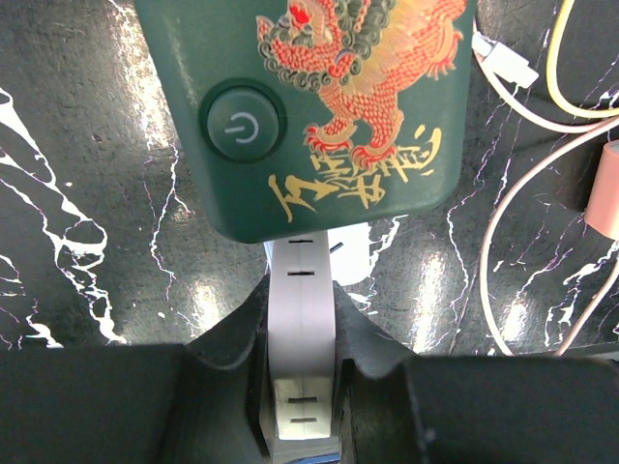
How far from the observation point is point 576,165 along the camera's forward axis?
7.34 inches

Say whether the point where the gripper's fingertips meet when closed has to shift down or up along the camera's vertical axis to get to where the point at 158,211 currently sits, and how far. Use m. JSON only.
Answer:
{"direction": "up", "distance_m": 0.030}

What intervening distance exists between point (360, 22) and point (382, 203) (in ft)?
0.115

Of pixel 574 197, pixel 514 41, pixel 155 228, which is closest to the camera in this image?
pixel 514 41

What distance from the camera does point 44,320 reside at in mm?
197

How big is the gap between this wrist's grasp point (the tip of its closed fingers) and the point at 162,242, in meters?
0.077

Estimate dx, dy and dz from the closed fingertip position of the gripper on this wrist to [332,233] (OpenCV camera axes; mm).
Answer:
(11, -20, 7)

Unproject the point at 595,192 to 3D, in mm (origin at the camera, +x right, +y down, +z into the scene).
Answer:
(143, -21, 187)

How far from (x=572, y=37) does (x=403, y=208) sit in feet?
0.433

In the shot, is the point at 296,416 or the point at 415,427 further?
the point at 296,416

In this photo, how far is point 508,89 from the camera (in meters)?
0.160

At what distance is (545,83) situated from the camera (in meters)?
0.160

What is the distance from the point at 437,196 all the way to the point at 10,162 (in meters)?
0.164

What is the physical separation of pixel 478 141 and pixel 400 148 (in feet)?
0.383

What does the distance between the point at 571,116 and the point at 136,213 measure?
20.2 cm

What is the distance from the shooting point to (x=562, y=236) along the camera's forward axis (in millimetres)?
212

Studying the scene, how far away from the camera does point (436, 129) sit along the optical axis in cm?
7.3

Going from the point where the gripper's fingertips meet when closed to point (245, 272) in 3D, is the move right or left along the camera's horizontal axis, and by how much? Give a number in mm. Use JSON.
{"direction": "left", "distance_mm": 32}

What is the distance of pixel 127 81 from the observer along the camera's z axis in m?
0.139

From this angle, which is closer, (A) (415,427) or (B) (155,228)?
(A) (415,427)

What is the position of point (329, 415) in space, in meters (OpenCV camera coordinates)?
(0.005, 0.048, 0.100)

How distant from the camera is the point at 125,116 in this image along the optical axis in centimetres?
14.5

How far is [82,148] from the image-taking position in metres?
0.150

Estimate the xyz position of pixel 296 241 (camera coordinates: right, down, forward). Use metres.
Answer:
(-0.004, 0.002, 0.111)

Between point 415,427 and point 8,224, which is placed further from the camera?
point 8,224

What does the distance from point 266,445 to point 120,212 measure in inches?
4.92

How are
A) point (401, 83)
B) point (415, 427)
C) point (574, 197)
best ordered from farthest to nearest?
point (574, 197) → point (401, 83) → point (415, 427)
